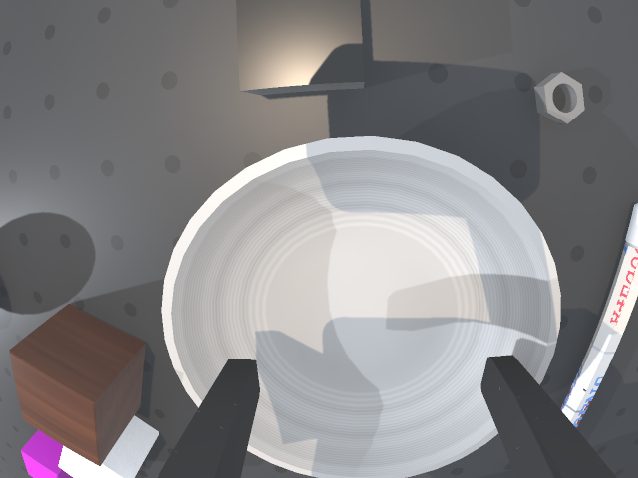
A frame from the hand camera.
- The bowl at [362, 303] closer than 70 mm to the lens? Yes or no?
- No
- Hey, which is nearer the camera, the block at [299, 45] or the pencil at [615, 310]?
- That's the block.
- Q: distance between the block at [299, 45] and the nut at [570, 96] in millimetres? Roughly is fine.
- Approximately 77 mm.
